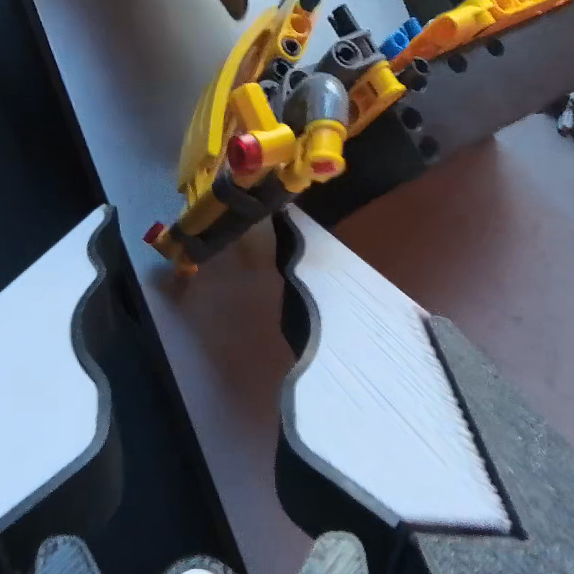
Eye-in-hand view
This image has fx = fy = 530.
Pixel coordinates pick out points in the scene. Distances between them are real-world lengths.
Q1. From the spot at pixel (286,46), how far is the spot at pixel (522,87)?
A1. 66 mm

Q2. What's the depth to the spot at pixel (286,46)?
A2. 130 mm

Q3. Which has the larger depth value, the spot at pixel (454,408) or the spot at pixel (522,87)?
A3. The spot at pixel (522,87)

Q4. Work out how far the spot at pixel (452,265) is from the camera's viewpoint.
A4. 200 mm

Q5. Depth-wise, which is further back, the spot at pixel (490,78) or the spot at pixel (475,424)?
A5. The spot at pixel (490,78)

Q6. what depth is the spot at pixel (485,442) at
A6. 79 mm

